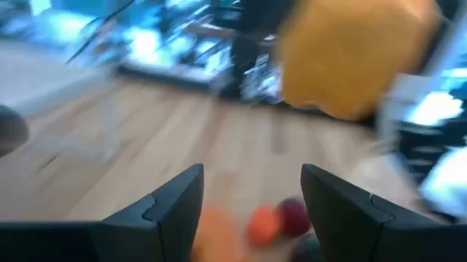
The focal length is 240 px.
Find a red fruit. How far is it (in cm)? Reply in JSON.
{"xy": [292, 209], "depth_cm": 27.2}
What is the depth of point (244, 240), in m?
0.274
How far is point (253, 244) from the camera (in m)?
0.269
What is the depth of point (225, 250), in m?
0.206
